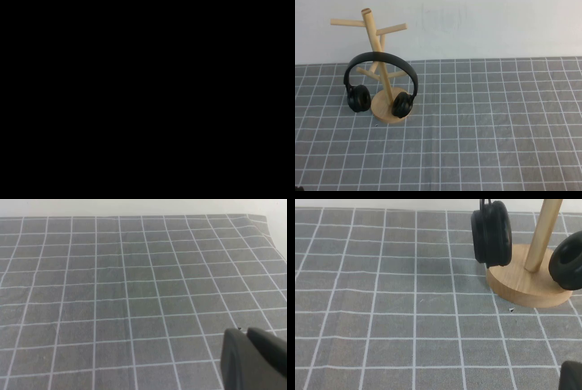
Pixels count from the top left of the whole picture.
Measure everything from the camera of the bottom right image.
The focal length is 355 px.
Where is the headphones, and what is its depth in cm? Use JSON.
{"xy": [493, 232], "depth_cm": 36.6}
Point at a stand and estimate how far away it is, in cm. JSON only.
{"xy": [520, 281], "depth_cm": 43.9}
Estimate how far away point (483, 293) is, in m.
0.445
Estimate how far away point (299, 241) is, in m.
0.504
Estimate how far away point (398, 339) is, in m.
0.375
